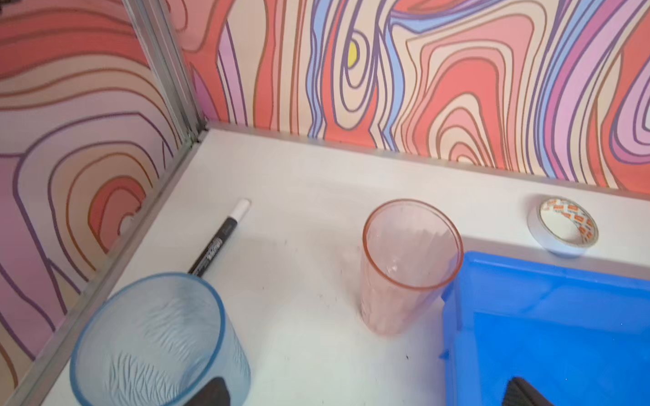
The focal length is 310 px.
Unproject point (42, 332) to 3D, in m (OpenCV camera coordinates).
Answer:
(-0.308, 0.135, 0.377)

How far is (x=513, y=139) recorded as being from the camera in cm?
48.1

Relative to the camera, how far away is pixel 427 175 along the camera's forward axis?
0.485 meters

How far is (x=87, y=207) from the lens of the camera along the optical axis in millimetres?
415

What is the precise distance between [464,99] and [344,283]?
322 mm

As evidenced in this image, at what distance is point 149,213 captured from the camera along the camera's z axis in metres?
0.459

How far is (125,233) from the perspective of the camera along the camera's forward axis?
0.466 m

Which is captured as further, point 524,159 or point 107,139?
point 524,159

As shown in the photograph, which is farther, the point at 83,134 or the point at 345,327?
the point at 83,134

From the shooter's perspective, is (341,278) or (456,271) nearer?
(456,271)

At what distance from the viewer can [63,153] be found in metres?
0.380

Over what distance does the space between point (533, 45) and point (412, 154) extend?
22.6 cm

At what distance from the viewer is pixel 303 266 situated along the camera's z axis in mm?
386

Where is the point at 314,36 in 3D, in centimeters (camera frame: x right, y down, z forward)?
(-1.0, -21.7, 45.0)

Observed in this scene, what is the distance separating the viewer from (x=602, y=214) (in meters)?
0.437

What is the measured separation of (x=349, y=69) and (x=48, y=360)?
1.612ft

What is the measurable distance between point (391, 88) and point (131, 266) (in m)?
0.411

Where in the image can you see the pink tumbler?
[409,267]

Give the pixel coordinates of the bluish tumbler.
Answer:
[153,347]
